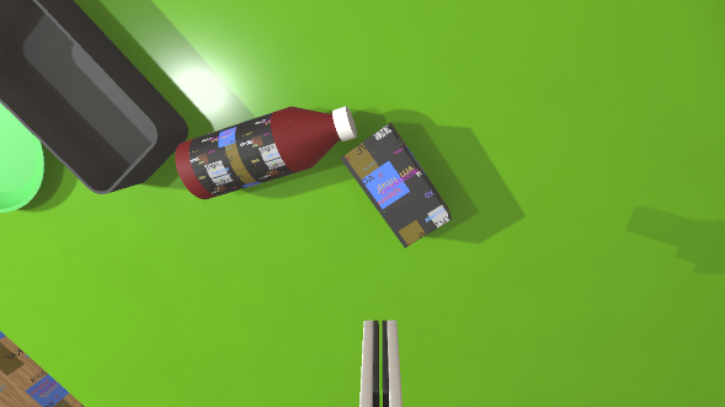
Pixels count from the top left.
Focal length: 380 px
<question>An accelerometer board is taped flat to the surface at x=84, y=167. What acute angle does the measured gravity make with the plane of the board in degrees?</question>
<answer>0</answer>
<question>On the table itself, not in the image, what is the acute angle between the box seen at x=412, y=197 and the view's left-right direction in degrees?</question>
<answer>54</answer>
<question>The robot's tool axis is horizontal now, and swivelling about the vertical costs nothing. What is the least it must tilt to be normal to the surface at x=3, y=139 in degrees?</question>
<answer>90</answer>
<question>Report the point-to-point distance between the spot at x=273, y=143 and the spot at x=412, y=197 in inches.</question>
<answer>5.3</answer>
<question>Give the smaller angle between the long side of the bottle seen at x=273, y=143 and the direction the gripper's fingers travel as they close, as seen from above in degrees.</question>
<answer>17</answer>
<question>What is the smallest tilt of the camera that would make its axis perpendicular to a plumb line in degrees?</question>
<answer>74</answer>
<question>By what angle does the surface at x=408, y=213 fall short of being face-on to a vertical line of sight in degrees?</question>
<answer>0</answer>
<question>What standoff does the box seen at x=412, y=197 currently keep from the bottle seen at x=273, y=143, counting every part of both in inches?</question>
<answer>0.3</answer>
